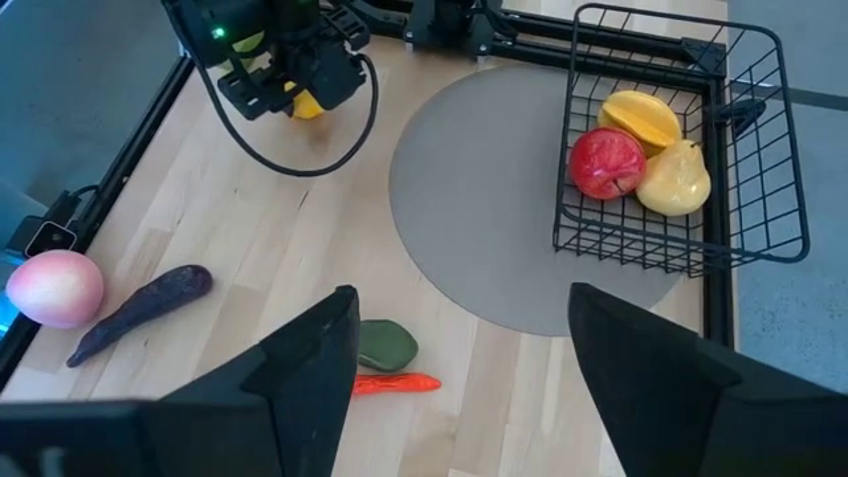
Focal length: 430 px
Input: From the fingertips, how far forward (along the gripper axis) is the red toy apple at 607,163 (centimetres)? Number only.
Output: 37.9
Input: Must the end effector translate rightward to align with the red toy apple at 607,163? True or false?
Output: True
